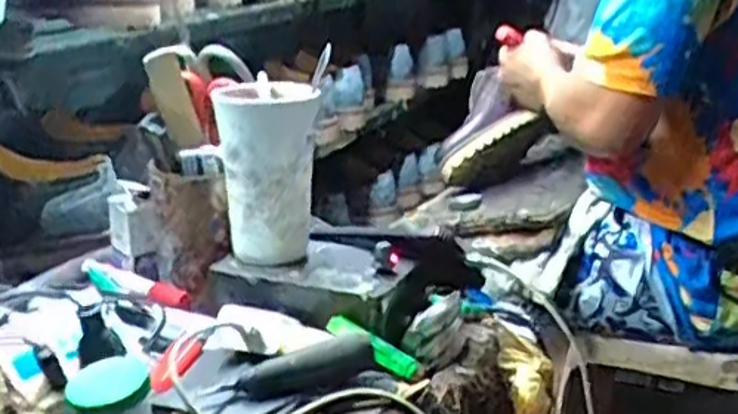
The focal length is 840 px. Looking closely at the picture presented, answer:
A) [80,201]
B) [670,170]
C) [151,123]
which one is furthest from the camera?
[670,170]

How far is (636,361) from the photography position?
1.000 meters

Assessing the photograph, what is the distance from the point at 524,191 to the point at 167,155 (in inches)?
21.02

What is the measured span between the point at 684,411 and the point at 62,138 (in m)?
0.957

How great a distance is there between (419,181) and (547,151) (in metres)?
0.471

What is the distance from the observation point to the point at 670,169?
37.34 inches

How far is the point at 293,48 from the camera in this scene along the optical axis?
4.181 feet

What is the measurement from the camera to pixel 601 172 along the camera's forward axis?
1031 millimetres

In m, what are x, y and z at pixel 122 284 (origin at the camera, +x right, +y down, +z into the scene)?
(-0.212, 0.067, 0.734)

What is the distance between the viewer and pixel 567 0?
179.5 cm

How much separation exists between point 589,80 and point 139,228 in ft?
1.524

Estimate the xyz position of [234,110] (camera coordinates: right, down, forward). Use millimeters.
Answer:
(-102, -73, 644)

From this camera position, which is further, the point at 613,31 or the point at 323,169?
the point at 323,169

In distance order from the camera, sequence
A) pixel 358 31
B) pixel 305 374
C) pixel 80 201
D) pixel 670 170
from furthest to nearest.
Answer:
1. pixel 358 31
2. pixel 670 170
3. pixel 80 201
4. pixel 305 374

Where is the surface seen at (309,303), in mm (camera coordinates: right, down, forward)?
(-46, 76, 666)

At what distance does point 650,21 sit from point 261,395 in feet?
1.715

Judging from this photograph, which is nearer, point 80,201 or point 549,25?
point 80,201

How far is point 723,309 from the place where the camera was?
928 mm

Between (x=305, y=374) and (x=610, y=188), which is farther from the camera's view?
(x=610, y=188)

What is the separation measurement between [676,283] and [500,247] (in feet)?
0.679

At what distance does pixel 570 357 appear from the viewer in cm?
100.2

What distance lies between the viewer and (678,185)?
3.158 feet

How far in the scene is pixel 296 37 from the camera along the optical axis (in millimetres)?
1266
